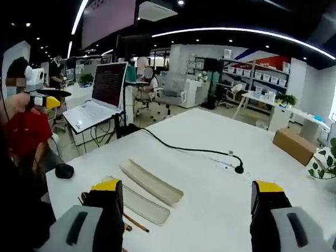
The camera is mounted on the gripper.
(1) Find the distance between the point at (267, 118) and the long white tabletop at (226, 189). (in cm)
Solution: 426.7cm.
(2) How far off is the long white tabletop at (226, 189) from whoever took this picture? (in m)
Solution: 0.348m.
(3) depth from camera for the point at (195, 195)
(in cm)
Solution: 33.8cm.
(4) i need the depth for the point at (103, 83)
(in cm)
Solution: 66.7cm.
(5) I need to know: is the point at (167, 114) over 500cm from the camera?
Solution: No.
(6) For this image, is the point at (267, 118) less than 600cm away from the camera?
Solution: Yes.
